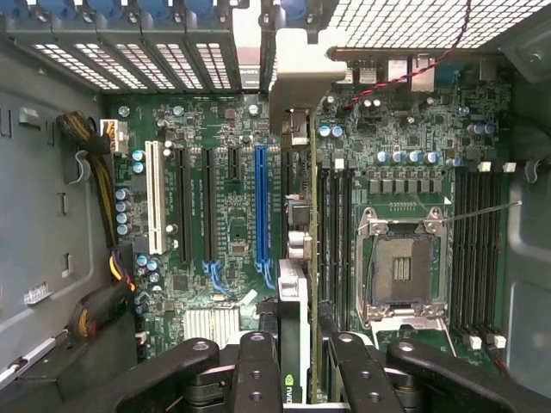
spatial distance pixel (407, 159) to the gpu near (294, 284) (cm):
18
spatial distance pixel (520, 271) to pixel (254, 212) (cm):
22
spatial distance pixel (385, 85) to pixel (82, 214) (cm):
24
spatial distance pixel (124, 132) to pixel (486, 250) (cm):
31
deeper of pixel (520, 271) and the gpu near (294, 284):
pixel (520, 271)
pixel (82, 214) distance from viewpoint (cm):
23
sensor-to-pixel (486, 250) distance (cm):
28
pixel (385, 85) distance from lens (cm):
25
